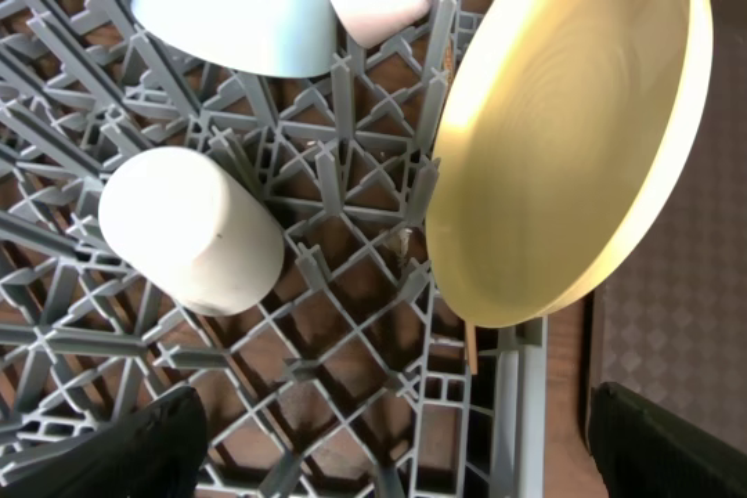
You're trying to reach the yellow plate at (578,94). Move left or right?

right

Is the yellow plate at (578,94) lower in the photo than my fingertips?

no

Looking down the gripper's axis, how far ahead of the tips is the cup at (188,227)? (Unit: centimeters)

10.6 centimeters

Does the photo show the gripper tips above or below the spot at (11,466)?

above

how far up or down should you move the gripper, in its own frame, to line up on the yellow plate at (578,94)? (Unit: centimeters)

4.6 centimeters up

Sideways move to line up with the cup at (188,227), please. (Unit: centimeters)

8.7 centimeters to the left

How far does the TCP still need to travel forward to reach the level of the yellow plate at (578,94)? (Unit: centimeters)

14.1 centimeters

